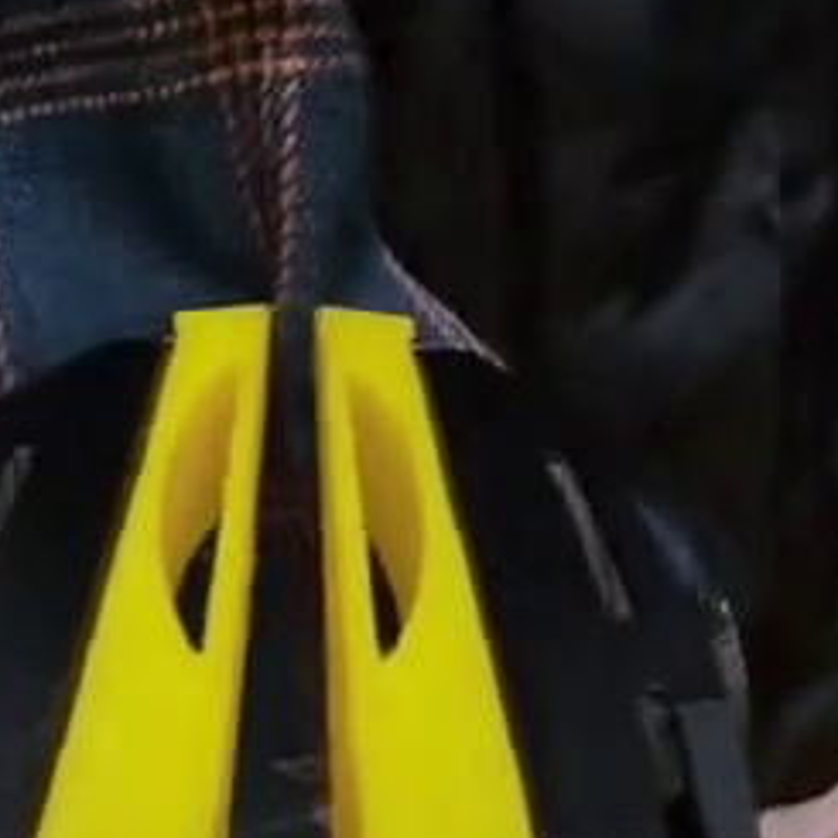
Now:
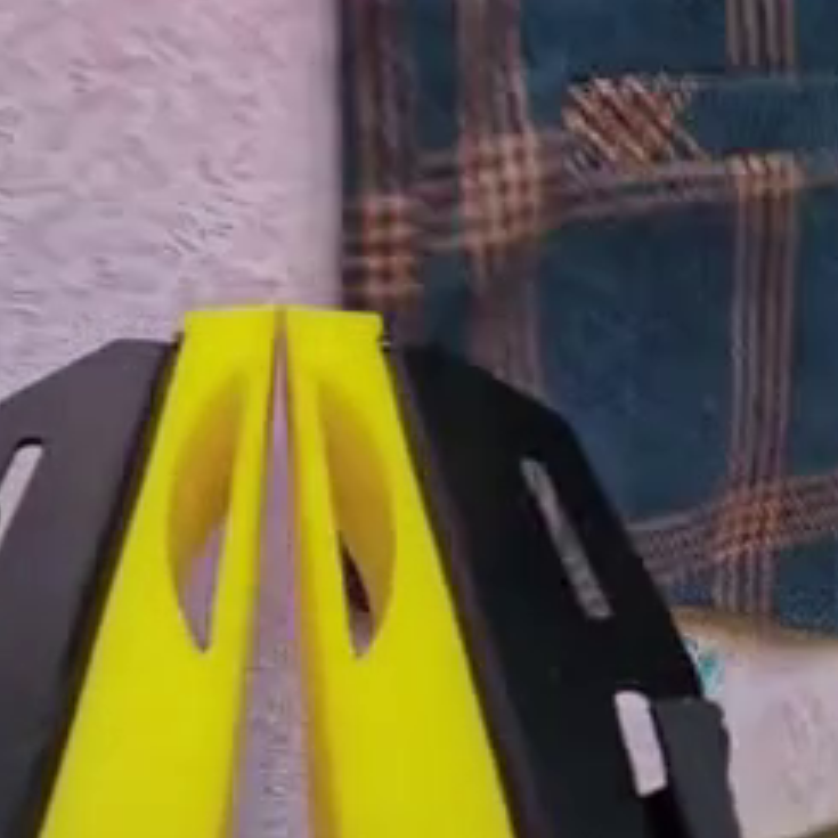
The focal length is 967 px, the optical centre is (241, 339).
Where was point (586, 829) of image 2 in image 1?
on the gripper
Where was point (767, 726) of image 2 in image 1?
out of view
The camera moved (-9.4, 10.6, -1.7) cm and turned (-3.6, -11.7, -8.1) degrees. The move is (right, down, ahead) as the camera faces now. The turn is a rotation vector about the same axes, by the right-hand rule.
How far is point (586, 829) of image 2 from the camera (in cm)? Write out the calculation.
Same point in image 1: it moves with the camera, so can't triangulate
Depth ≈ 6.5 cm
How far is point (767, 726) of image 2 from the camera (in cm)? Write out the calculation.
Same point in image 1: out of view, so can't triangulate
Depth ≈ 27.0 cm
